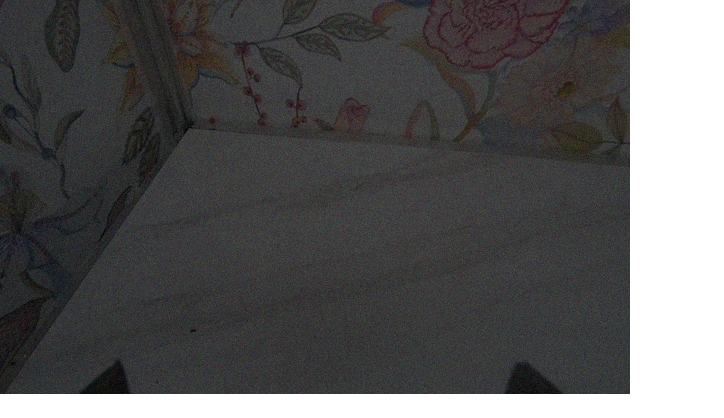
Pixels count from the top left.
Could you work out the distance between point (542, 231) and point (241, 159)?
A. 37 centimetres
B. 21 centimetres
A
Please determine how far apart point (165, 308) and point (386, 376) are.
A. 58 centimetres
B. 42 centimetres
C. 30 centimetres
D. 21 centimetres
D
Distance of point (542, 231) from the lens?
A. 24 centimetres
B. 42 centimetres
B
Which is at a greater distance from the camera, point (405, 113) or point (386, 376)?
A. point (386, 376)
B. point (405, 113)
B
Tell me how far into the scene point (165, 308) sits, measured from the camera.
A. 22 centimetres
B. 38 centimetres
B
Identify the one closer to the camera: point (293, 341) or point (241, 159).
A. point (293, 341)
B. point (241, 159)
A
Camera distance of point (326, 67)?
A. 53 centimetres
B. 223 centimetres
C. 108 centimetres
A
